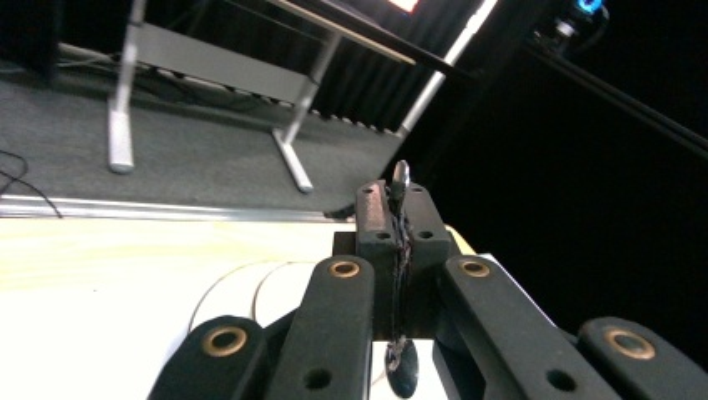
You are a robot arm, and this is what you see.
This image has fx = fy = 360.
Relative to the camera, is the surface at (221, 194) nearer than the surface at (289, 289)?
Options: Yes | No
No
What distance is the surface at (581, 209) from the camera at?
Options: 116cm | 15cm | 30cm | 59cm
116cm
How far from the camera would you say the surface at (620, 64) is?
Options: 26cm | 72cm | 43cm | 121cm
121cm
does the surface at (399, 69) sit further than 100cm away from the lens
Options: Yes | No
Yes
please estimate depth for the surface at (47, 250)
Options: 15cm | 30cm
30cm
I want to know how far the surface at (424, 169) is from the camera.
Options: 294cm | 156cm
156cm
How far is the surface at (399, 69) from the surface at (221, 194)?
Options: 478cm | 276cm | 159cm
159cm
